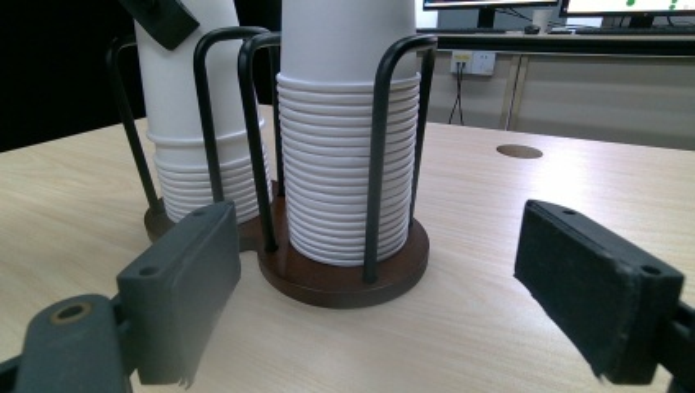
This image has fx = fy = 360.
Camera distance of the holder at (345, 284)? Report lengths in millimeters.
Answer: Roughly 185 millimeters from the viewpoint.
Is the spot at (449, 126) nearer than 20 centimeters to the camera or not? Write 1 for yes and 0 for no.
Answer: 0
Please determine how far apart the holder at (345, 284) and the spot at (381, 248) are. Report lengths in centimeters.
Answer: They're about 2.9 centimeters apart.
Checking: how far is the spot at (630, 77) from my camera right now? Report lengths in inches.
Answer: Looks like 49.2 inches.
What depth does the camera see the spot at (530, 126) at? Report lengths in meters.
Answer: Close to 1.463 meters.
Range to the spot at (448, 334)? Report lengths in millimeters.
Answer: I'd say 169 millimeters.
